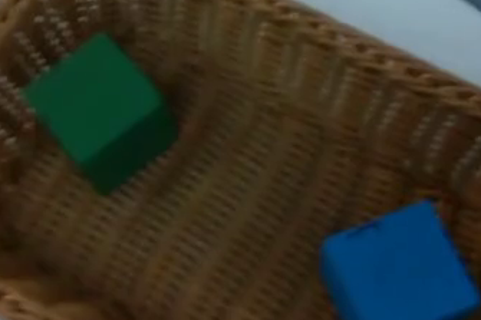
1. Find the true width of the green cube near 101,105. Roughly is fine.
2 in
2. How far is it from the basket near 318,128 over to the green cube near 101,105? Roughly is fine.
5 in
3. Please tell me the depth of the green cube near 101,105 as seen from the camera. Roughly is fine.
16 in
